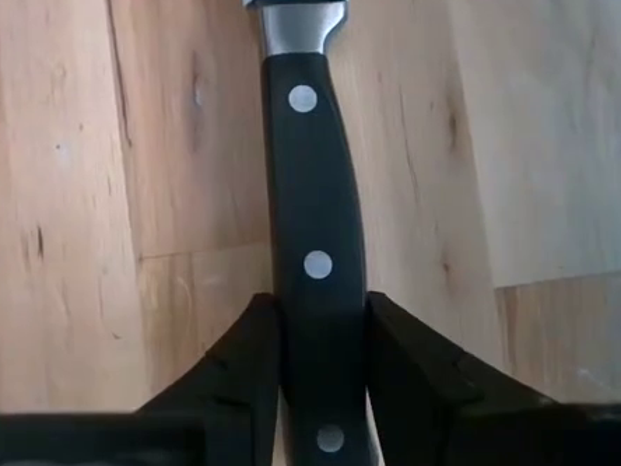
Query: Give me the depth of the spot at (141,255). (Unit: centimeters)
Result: 9.1 cm
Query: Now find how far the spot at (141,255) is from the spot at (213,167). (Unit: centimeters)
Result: 2.3 cm
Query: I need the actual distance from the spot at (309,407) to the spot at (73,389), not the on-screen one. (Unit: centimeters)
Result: 4.6 cm
